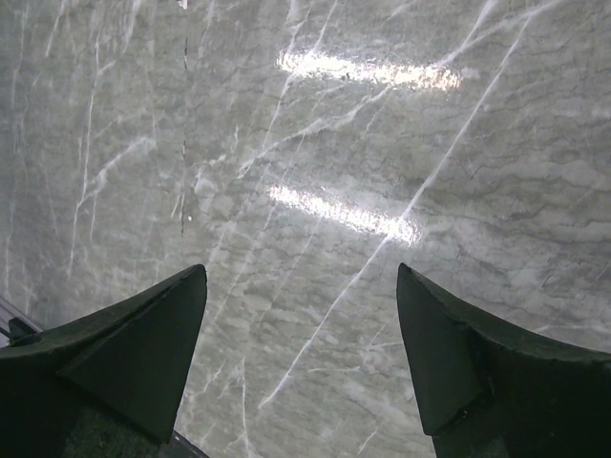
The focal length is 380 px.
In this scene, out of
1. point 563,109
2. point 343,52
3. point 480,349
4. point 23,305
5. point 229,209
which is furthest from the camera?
point 23,305

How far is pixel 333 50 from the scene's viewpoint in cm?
21.5

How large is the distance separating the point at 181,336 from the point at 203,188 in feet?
0.624

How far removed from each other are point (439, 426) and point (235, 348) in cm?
25.2

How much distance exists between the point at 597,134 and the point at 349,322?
0.172 meters

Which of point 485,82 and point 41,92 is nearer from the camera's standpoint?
point 485,82

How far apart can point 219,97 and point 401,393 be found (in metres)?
0.238

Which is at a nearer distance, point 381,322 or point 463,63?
point 463,63

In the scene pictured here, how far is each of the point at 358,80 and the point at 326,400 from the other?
8.89 inches

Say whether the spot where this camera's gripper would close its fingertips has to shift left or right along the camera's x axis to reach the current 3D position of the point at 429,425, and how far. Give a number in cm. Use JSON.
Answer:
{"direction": "right", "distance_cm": 3.9}

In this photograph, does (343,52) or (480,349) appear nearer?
(480,349)

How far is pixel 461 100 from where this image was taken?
18.7 centimetres

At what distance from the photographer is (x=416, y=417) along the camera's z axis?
24.5cm

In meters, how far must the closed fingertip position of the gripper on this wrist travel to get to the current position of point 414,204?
0.094

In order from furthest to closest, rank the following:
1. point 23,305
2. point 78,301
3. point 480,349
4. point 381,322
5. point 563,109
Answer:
1. point 23,305
2. point 78,301
3. point 381,322
4. point 563,109
5. point 480,349

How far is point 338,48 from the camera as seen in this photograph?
0.213 metres

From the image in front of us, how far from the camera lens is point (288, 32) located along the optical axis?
0.742 ft

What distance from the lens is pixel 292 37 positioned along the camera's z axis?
226mm

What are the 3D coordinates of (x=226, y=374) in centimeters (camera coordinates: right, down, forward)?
(-7.8, 13.3, 33.7)

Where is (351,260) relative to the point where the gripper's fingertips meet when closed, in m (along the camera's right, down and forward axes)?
(0.030, 0.003, 0.093)

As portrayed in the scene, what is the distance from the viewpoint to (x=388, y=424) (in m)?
0.259

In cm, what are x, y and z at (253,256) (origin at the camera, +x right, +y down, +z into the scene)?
(-4.5, 2.2, 28.5)

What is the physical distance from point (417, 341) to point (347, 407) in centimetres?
18.3

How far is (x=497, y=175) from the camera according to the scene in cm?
18.7

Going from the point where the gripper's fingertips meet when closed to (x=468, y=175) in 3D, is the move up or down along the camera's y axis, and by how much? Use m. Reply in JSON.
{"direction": "up", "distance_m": 0.045}

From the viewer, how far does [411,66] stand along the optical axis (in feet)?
0.640

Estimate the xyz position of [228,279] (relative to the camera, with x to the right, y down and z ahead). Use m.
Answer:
(-0.068, 0.042, 0.305)
